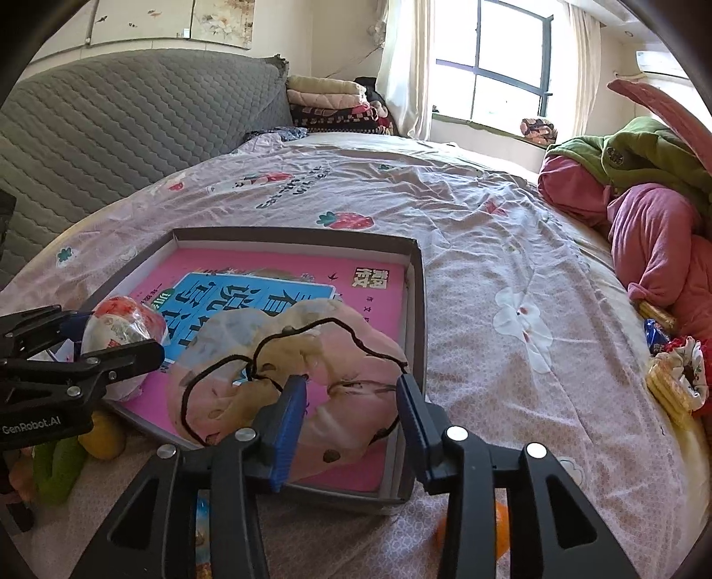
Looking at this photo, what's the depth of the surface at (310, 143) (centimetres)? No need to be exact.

approx. 103 centimetres

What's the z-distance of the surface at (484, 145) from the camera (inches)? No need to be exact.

approx. 82 inches

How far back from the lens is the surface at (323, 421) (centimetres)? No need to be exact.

approx. 10 centimetres

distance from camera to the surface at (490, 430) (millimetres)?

approx. 138 millimetres

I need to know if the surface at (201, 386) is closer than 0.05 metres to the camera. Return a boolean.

false

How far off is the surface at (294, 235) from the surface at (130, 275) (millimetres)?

approx. 198 millimetres

